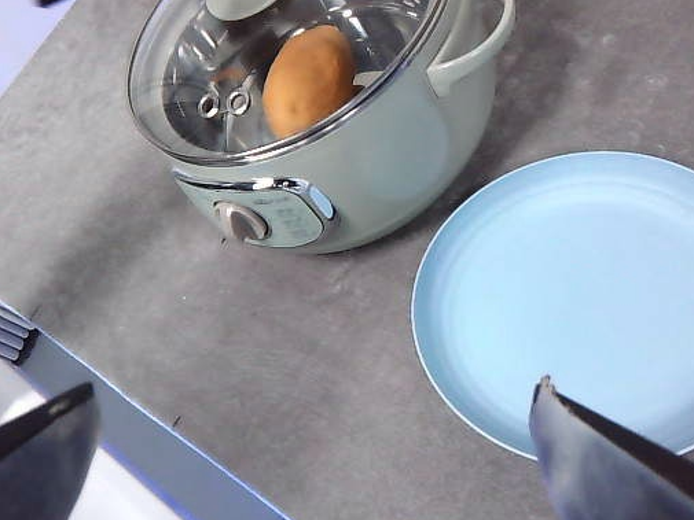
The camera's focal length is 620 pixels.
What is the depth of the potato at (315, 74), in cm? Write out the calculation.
Actual size ≈ 7.3 cm
Edge pixels: (263, 101), (353, 56)
Apparent size = √((353 - 263)² + (101 - 56)²) = 101 px
Distance = focal length · actual size / apparent size = 620 · 7.3 / 101 = 44.8 cm
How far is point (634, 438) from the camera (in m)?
0.107
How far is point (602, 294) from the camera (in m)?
0.377
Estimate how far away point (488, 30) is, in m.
0.373
